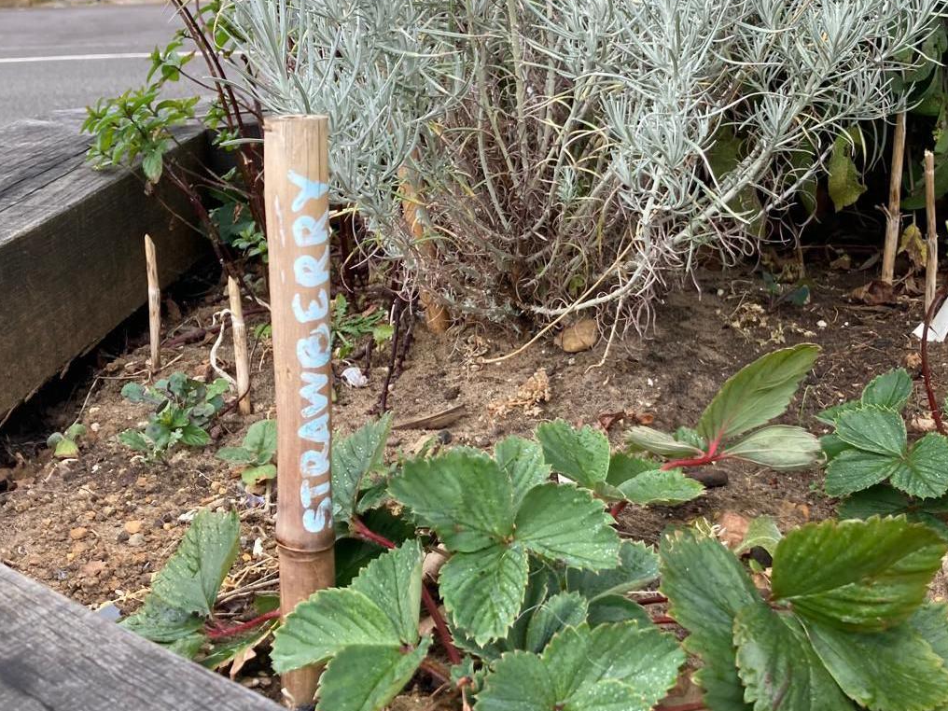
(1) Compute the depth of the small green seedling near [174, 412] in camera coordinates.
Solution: 749 mm.
